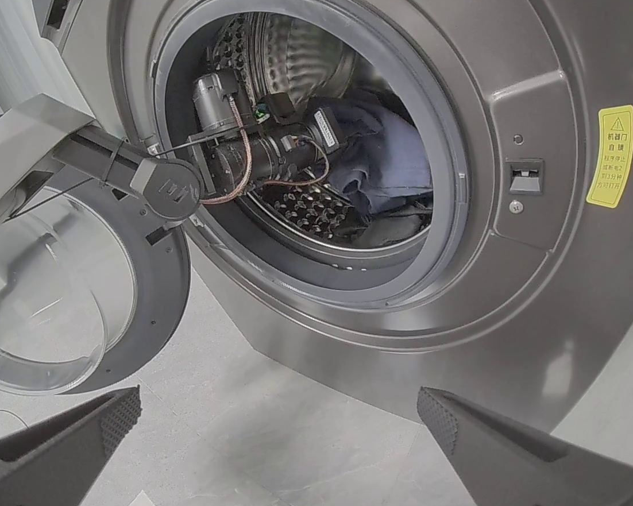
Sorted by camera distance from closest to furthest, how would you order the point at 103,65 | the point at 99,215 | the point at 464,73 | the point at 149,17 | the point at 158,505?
1. the point at 464,73
2. the point at 149,17
3. the point at 103,65
4. the point at 99,215
5. the point at 158,505

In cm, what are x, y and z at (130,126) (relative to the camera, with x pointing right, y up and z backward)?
(-23.2, 16.2, -31.2)

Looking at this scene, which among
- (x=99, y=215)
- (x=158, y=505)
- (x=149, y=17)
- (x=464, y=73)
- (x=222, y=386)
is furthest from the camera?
(x=222, y=386)

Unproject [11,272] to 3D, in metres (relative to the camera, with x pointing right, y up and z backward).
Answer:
(-0.404, -0.032, -0.273)

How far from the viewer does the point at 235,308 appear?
1.822 feet

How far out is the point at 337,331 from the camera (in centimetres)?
39.0

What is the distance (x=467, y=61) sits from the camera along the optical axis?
12.5 cm

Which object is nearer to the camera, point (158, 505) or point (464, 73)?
point (464, 73)

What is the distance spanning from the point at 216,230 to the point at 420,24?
0.335 m

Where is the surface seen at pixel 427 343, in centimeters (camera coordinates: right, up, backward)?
(11.6, -9.3, -30.0)

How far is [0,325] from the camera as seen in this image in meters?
0.287

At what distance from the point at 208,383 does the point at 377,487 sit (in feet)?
1.509

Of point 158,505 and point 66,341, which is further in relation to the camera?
point 158,505

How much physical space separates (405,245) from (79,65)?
462mm

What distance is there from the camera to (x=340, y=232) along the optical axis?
0.426m

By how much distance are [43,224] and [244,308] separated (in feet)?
1.156

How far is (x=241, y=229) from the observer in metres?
0.398

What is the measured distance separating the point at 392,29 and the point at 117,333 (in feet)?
1.591

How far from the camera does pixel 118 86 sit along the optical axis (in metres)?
0.263

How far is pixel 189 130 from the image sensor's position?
311 mm

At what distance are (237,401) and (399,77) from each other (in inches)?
26.83

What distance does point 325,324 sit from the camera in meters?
0.395

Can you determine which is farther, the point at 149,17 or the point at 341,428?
the point at 341,428
